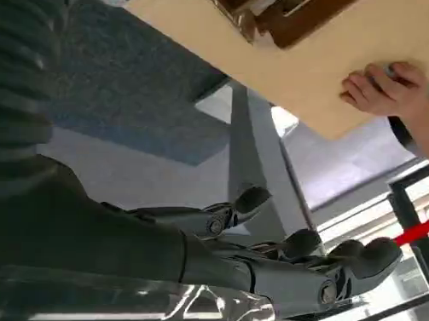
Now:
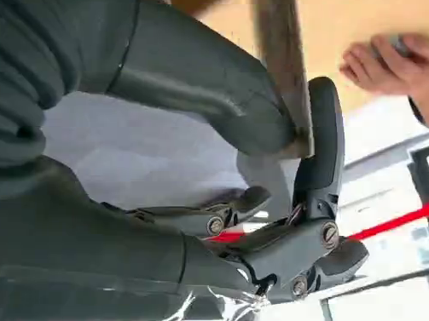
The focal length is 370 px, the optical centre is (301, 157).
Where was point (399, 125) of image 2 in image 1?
[377, 161]
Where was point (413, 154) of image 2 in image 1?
[391, 185]
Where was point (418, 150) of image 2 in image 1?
[395, 181]
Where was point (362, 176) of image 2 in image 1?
[344, 211]
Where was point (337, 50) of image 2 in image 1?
[336, 78]
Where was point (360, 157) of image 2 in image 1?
[340, 192]
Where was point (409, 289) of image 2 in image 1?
out of view
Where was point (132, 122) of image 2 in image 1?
[116, 170]
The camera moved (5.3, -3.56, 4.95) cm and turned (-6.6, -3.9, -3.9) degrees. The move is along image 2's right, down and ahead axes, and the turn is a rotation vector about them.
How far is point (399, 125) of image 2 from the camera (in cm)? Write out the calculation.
Match in image 1: (377, 161)
Lens distortion: small
With the camera's turn undone = (377, 161) rotated by (6.6, 3.9, 3.9) degrees = (405, 124)
Shift in x = 405 - 399 = 6 px, too small to triangulate
Depth by eye ≈ 295.1 cm
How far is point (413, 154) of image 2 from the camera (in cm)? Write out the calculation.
Match in image 1: (391, 185)
Lens distortion: small
With the camera's turn undone = (391, 185) rotated by (6.6, 3.9, 3.9) degrees = (417, 149)
Shift in y = 149 - 154 = -5 px, too small to triangulate
Depth by eye ≈ 353.9 cm
